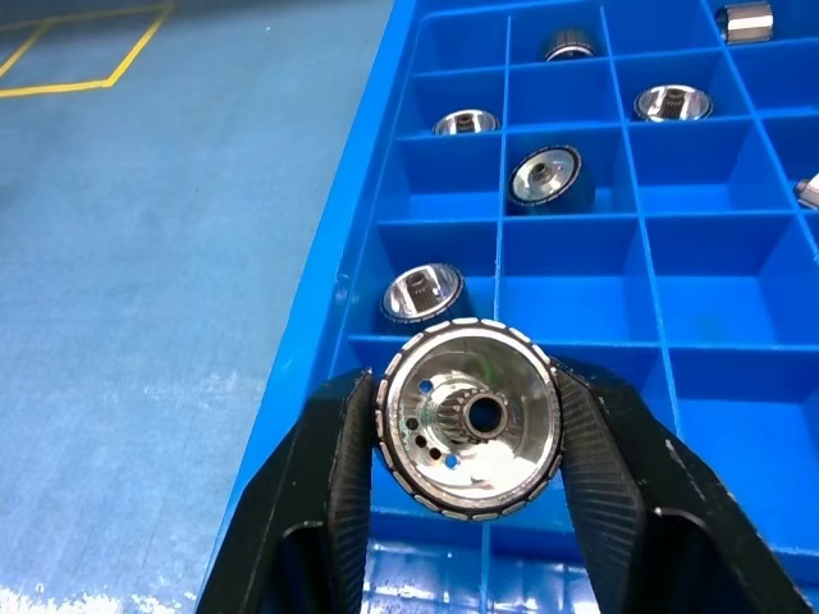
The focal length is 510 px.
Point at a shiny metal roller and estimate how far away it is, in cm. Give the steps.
Location: (469, 459)
Edges: (468, 319), (468, 518)
Apparent size = 518 - 319 = 199 px
True size: about 3.8 cm
Distance = focal length * true size / apparent size = 510 * 3.8 / 199 = 9.7 cm
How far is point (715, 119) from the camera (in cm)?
20.1
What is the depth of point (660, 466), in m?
0.067
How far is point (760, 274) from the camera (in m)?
0.195
